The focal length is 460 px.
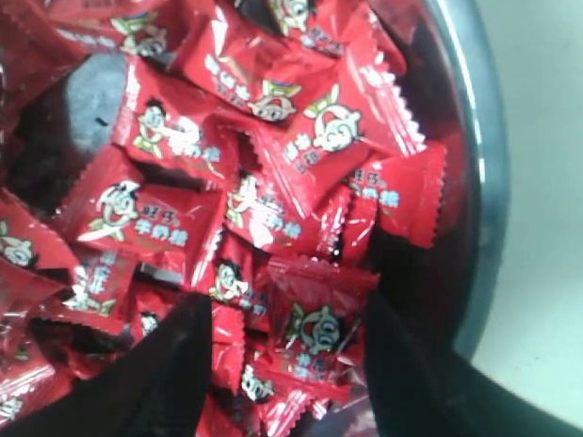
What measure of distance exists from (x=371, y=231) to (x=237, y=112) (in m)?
0.05

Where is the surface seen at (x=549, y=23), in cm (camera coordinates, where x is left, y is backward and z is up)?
(-7.0, -12.4, 5.3)

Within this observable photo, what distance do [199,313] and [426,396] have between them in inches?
1.96

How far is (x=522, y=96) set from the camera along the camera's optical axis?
0.434 feet

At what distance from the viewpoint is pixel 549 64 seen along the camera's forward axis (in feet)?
0.42

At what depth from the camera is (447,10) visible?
89 mm

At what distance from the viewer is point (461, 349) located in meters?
0.12

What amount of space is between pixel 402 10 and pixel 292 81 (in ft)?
0.10

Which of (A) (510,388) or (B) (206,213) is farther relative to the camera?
(A) (510,388)

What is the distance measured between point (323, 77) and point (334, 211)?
36 millimetres

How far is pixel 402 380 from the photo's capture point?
90 mm

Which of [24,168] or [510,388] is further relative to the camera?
[510,388]

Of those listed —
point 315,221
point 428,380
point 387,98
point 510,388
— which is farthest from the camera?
point 510,388

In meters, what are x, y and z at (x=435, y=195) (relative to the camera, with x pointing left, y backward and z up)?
(-0.035, -0.114, 0.006)

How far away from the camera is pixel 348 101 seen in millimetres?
104

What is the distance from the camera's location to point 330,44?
0.357ft

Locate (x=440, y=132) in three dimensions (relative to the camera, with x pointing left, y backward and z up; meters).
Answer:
(-0.034, -0.106, 0.020)

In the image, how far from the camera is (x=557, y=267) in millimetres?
153

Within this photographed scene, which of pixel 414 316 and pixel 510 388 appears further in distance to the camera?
pixel 510 388

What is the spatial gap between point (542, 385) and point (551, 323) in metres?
0.03

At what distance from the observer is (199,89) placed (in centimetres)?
12.4

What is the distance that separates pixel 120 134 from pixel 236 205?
0.04m

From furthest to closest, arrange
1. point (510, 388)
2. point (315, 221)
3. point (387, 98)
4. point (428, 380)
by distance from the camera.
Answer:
point (510, 388) → point (315, 221) → point (387, 98) → point (428, 380)
